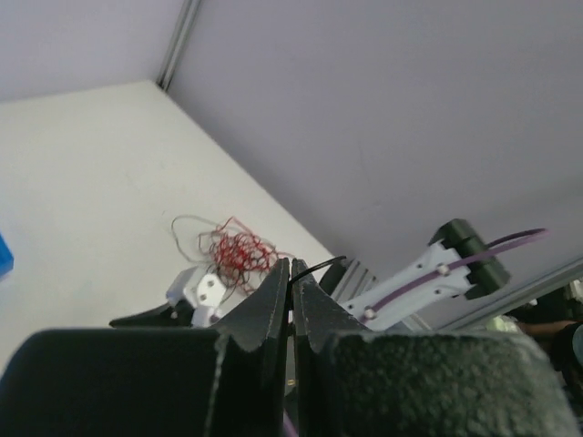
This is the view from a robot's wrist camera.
[INFO] point column 481, row 71 depth estimate (mm): 660
[INFO] point column 284, row 332 range from camera (mm): 82
[INFO] depth of point column 491, row 311 (mm): 837
[INFO] point column 260, row 186 depth estimate (mm): 951
[INFO] point column 491, row 311 distance from point column 481, row 71 (mm): 536
